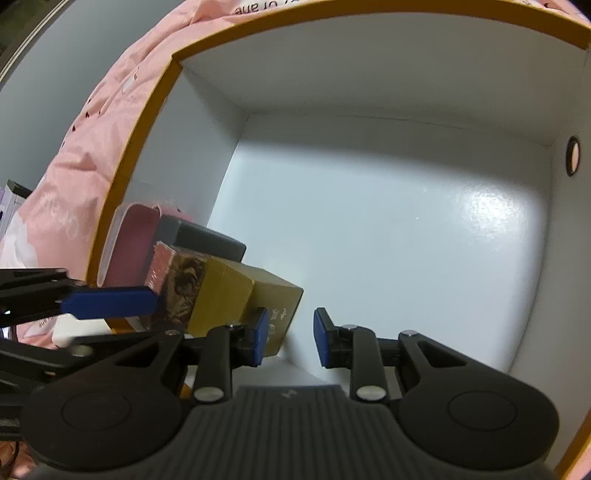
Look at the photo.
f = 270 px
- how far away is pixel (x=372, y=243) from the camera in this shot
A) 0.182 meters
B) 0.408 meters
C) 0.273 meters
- A
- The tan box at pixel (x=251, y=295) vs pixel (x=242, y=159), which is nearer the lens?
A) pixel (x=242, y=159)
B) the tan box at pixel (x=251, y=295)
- B
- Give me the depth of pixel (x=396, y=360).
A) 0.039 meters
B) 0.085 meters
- B
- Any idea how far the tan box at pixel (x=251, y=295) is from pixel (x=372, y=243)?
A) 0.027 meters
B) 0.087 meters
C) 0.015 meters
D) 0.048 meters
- B
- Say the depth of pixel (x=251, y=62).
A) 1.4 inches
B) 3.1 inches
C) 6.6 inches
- C
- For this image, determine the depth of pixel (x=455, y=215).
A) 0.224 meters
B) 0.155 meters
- B
